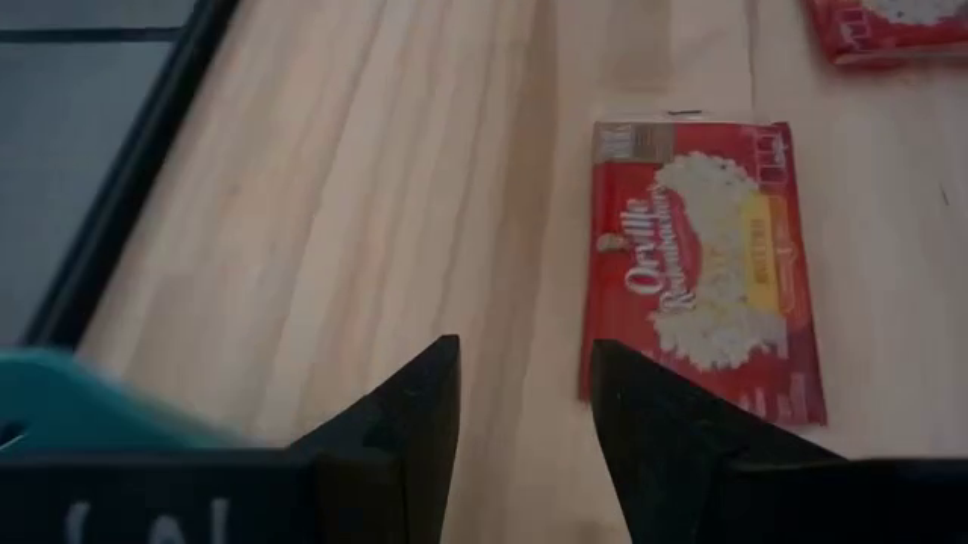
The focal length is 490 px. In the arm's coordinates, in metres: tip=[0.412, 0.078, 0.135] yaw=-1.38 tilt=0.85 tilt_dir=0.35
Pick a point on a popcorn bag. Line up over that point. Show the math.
Popcorn bag: at (698, 274)
Going straight down, the gripper lands at: (564, 451)
Error right in the image ≈ 0.074 m
Error up in the image ≈ 0.083 m
Image right, in the arm's axes = (cos(yaw), sin(yaw)) = (cos(-1.38), sin(-1.38)) = (0.190, -0.982)
Image up, in the arm's axes = (-sin(yaw), cos(yaw)) = (0.982, 0.190)
Move = error right · image right + error up · image up = 0.074 · (0.190, -0.982) + 0.083 · (0.982, 0.190) = (0.096, -0.057) m
New position = tip + move = (0.412, 0.078) + (0.096, -0.057) = (0.508, 0.021) m
Length of the move = √(0.096² + (-0.057)²) = 0.112 m
Lined up to begin with (within 0.02 m)? 0.112 ≥ 0.02, so no
